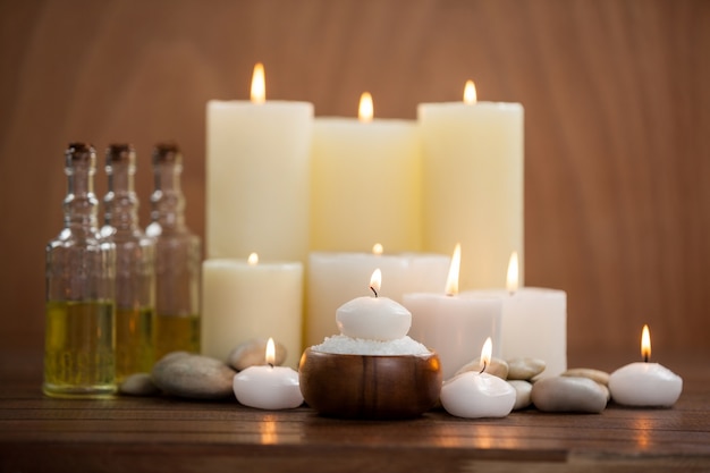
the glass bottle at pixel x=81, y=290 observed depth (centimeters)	122.4
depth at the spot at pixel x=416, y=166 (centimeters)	139.0
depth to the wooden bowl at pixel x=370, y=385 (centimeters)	110.1
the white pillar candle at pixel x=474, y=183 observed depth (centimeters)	136.2
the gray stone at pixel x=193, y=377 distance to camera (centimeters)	119.9
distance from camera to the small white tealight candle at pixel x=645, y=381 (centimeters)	119.4
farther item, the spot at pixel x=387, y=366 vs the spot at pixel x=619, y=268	spot at pixel x=619, y=268
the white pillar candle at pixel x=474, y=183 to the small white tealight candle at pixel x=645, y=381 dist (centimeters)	24.0
